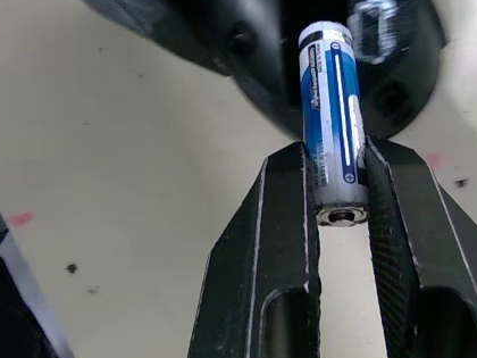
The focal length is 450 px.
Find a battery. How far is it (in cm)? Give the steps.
Location: (329, 81)
Endpoints: (304, 125), (361, 121)
Size in the image = √((361 - 304)² + (125 - 121)²) = 57 px
Physical size ≈ 1.2 cm
Distance = focal length × physical size / size in the image = 450 × 1.2 / 57 = 9.5 cm
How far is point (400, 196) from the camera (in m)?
0.071
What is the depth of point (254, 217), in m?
0.071
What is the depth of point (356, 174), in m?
0.087
